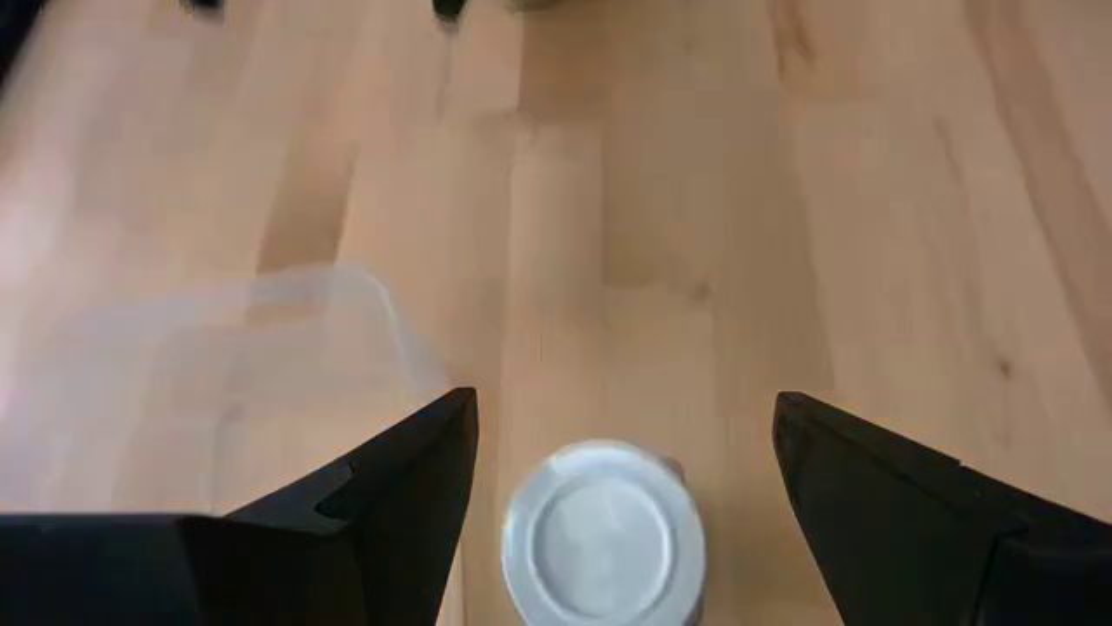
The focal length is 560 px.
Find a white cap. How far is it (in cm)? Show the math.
Pixel: (603, 545)
Opposite edges: (503, 533), (702, 533)
Size in pixels = 702 - 503 = 199 px
Actual size: about 4.4 cm
Distance from the camera = focal length * actual size / size in pixels = 560 * 4.4 / 199 = 12.4 cm
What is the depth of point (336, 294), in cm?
28.4
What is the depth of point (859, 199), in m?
0.253
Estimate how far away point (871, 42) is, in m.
0.285
